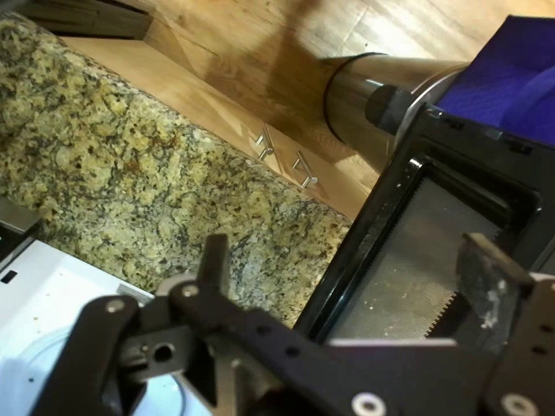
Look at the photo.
Q1. Which one's nearer, the spot at <300, 357> or the spot at <475, 190>?
A1. spot at <300, 357>

Q2. How far off is the spot at <279, 385> from whoever took this picture, in centimetres? Digits only.
A2. 7.9

Q3. Which lies at a shorter distance from the camera: the spot at <80, 263> or the spot at <505, 361>?
A3. spot at <505, 361>

Q4. More than 13 cm between the camera and the spot at <449, 354>?
A4. Nope.

Q5. Checking: how far is the spot at <301, 110> from my camera right now, in centimetres? Digits only.
A5. 135.6

